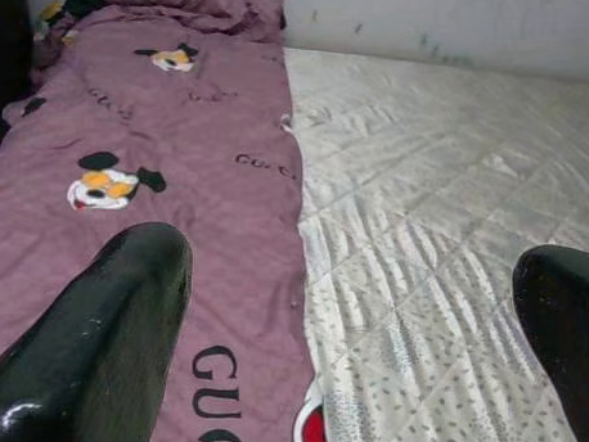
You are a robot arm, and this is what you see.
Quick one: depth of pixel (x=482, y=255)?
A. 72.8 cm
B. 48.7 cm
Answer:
A
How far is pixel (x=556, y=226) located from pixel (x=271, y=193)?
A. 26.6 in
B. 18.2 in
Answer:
B
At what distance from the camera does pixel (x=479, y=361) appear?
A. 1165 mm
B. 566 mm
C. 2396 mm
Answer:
B
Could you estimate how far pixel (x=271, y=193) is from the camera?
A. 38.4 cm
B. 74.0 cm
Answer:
B
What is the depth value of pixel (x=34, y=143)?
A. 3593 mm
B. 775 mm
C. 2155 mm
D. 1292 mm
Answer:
B
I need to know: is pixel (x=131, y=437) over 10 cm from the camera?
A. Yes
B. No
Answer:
B
